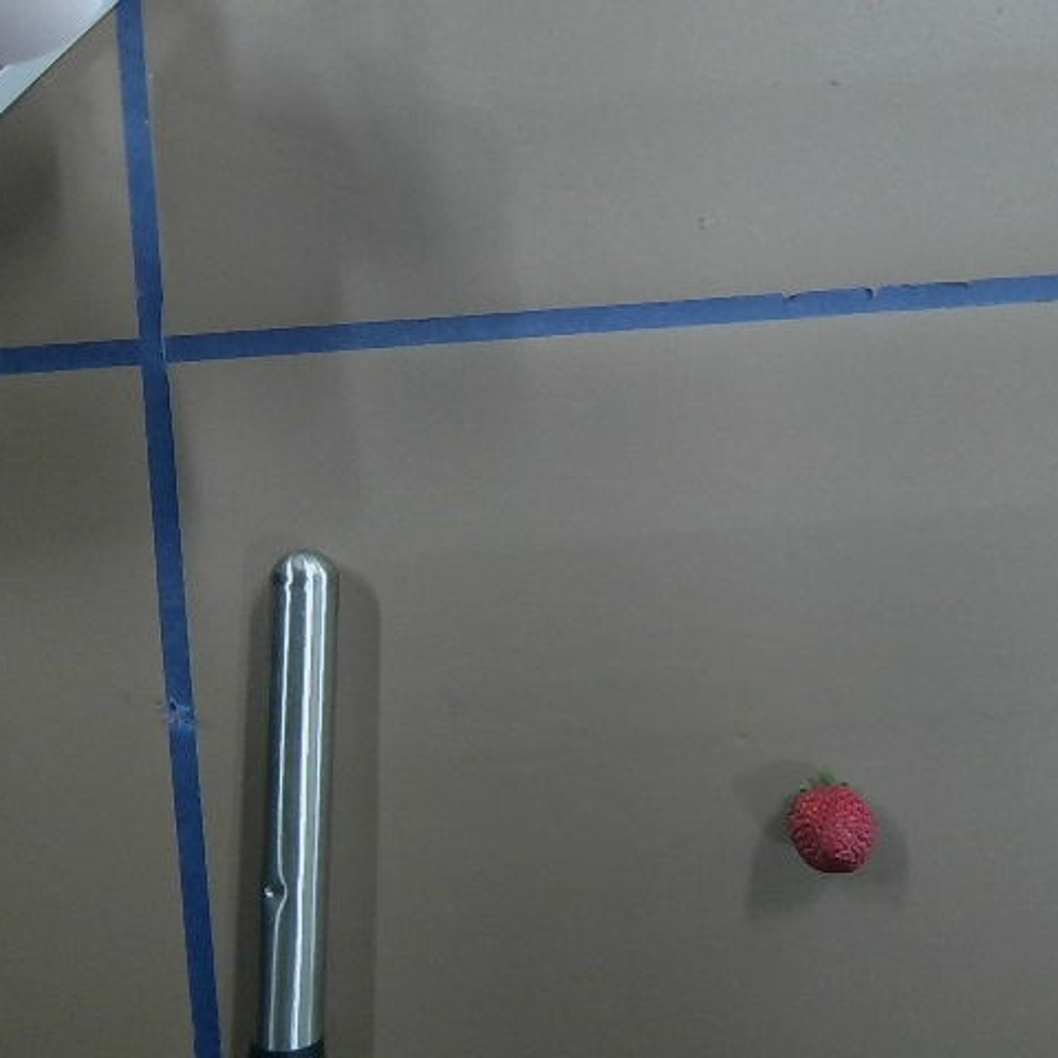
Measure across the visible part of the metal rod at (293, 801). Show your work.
Physical size ≈ 2.0 cm
Endpoints: (270, 801), (328, 803)
Apparent size = √((328 - 270)² + (803 - 801)²) = 58 px
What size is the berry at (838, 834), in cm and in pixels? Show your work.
Physical size ≈ 3.2 cm
Endpoints: (797, 793), (864, 860)
Apparent size = √((864 - 797)² + (860 - 793)²) = 95 px
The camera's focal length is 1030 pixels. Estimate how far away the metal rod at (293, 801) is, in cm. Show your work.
Distance from the camera = focal length × physical size / apparent size = 1030 × 2.0 / 58 = 35.5 cm
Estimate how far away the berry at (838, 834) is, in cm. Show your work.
Distance from the camera = focal length × physical size / apparent size = 1030 × 3.2 / 95 = 34.7 cm
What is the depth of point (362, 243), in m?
0.376
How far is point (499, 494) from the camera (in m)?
0.377
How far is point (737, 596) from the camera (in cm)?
37.8
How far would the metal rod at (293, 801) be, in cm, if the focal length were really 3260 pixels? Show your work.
Distance from the camera = focal length × physical size / apparent size = 3260 × 2.0 / 58 = 112.4 cm
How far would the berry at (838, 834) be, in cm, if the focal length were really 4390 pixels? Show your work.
Distance from the camera = focal length × physical size / apparent size = 4390 × 3.2 / 95 = 147.9 cm
